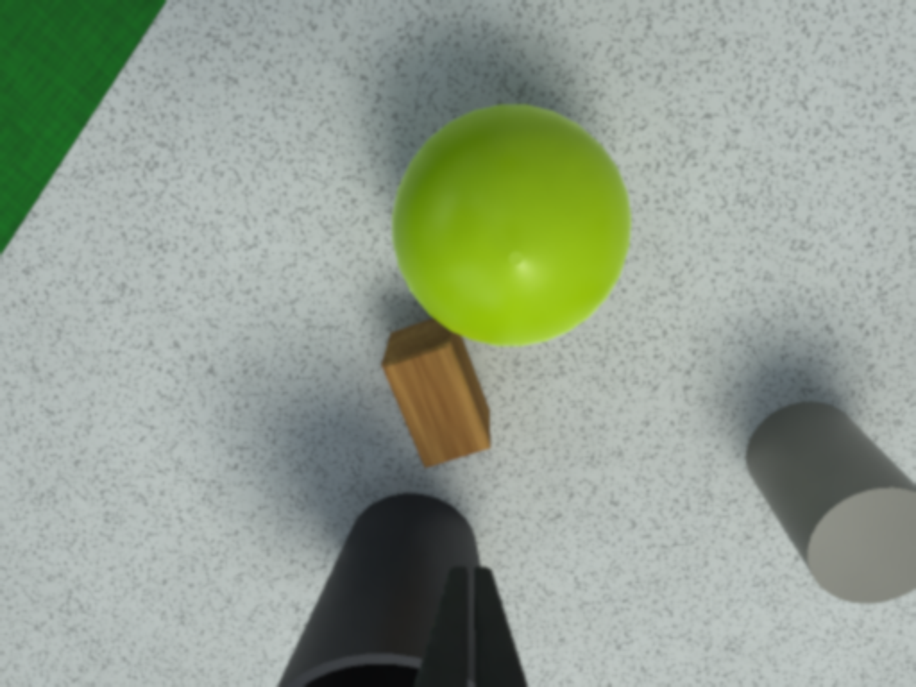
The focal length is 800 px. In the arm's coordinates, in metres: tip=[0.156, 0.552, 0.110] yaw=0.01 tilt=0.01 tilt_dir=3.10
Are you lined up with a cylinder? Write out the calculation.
Cylinder: pixel (838, 501)
Spot straight below the gripper: (473, 337)
Error right in the picture ≈ 0.104 m
Error up in the picture ≈ -0.043 m
Picture right, in the arm's axes = (cos(yaw), sin(yaw)) = (cos(0.01), sin(0.01)) = (1.000, 0.010)
Picture up, in the arm's axes = (-sin(yaw), cos(yaw)) = (-0.010, 1.000)
Move = error right × picture right + error up × picture up = 0.104 × (1.000, 0.010) + (-0.043) × (-0.010, 1.000) = (0.104, -0.042) m
Goal = tip + move = (0.156, 0.552) + (0.104, -0.042) = (0.260, 0.510) m
Length of the move = √(0.104² + (-0.042)²) = 0.112 m
Lined up (within 0.02 m)? 0.112 ≥ 0.02, so no
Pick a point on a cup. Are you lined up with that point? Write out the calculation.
Cup: pixel (385, 596)
Spot straight below the gripper: (473, 337)
Error right in the picture ≈ -0.026 m
Error up in the picture ≈ -0.068 m
Picture right, in the arm's axes = (cos(yaw), sin(yaw)) = (cos(0.01), sin(0.01)) = (1.000, 0.010)
Picture up, in the arm's axes = (-sin(yaw), cos(yaw)) = (-0.010, 1.000)
Move = error right × picture right + error up × picture up = -0.026 × (1.000, 0.010) + (-0.068) × (-0.010, 1.000) = (-0.025, -0.068) m
Goal = tip + move = (0.156, 0.552) + (-0.025, -0.068) = (0.131, 0.484) m
Length of the move = √((-0.025)² + (-0.068)²) = 0.072 m
Lined up (within 0.02 m)? 0.072 ≥ 0.02, so no
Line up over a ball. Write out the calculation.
Ball: pixel (512, 226)
Spot straight below the gripper: (473, 337)
Error right in the picture ≈ 0.009 m
Error up in the picture ≈ 0.039 m
Picture right, in the arm's axes = (cos(yaw), sin(yaw)) = (cos(0.01), sin(0.01)) = (1.000, 0.010)
Picture up, in the arm's axes = (-sin(yaw), cos(yaw)) = (-0.010, 1.000)
Move = error right × picture right + error up × picture up = 0.009 × (1.000, 0.010) + 0.039 × (-0.010, 1.000) = (0.009, 0.039) m
Goal = tip + move = (0.156, 0.552) + (0.009, 0.039) = (0.165, 0.591) m
Length of the move = √(0.009² + 0.039²) = 0.040 m
Lined up to begin with (within 0.02 m)? 0.040 ≥ 0.02, so no
